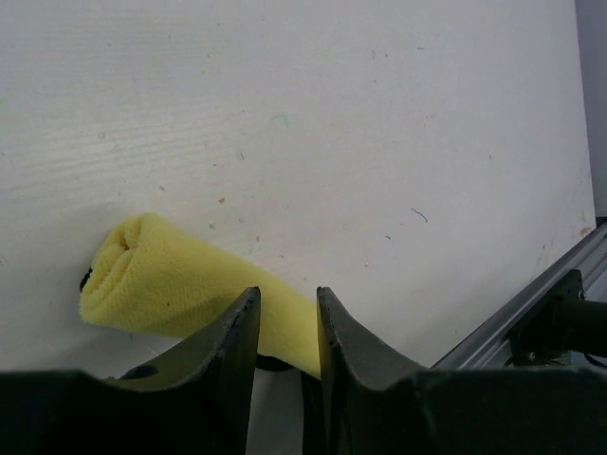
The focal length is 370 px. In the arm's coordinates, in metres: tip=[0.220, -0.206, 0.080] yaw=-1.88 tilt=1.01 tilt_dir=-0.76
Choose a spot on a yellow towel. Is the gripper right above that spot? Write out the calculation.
Yellow towel: pixel (161, 282)
Going straight down, the gripper lands at: (218, 275)
Gap right in the picture ~ -0.043 m
Gap up in the picture ~ 0.004 m
Picture right, in the arm's axes = (cos(yaw), sin(yaw)) = (cos(-1.88), sin(-1.88)) = (-0.304, -0.953)
Picture up, in the arm's axes = (-sin(yaw), cos(yaw)) = (0.953, -0.304)
Move = gap right * picture right + gap up * picture up = -0.043 * (-0.304, -0.953) + 0.004 * (0.953, -0.304) = (0.017, 0.040) m
New position = tip + move = (0.220, -0.206) + (0.017, 0.040) = (0.237, -0.166) m
Length of the move = sqrt(0.017**2 + 0.040**2) = 0.043 m
Lined up (within 0.02 m)? 0.043 >= 0.02, so no
